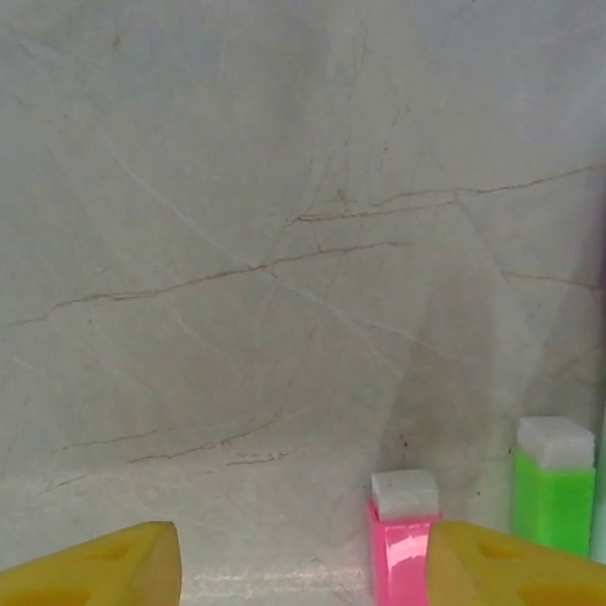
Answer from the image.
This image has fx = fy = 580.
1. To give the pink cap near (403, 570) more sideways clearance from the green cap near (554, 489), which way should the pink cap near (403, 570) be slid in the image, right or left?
Left.
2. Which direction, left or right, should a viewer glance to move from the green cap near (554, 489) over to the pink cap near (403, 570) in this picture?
Left.
